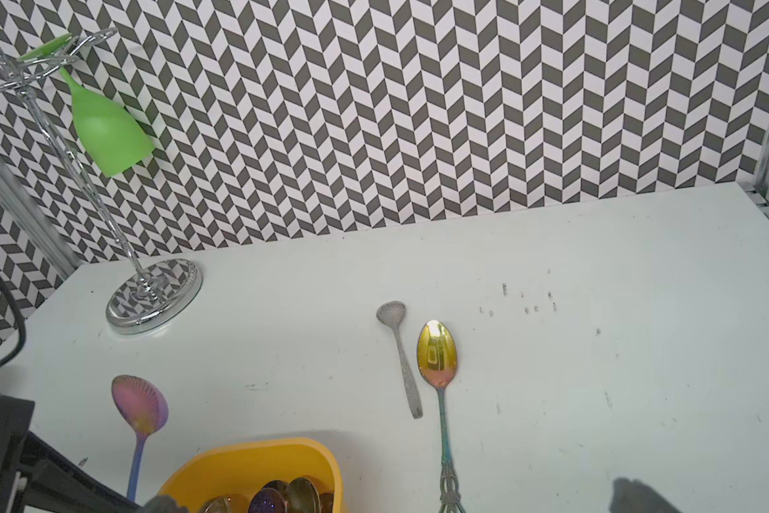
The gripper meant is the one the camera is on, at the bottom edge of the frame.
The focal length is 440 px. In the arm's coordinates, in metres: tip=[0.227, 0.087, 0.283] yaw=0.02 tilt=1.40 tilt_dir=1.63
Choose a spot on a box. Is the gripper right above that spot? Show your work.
Box: at (253, 452)
Going straight down, the gripper lands: below the image
Error right in the image ≈ -0.157 m
Error up in the image ≈ 0.160 m
Image right, in the arm's axes = (cos(yaw), sin(yaw)) = (cos(0.02), sin(0.02)) = (1.000, 0.020)
Image up, in the arm's axes = (-sin(yaw), cos(yaw)) = (-0.020, 1.000)
Move = error right · image right + error up · image up = -0.157 · (1.000, 0.020) + 0.160 · (-0.020, 1.000) = (-0.160, 0.157) m
Target = tip + move = (0.227, 0.087) + (-0.160, 0.157) = (0.067, 0.244) m
Distance to move = √((-0.160)² + 0.157²) = 0.224 m
Lined up (within 0.02 m)? 0.224 ≥ 0.02, so no
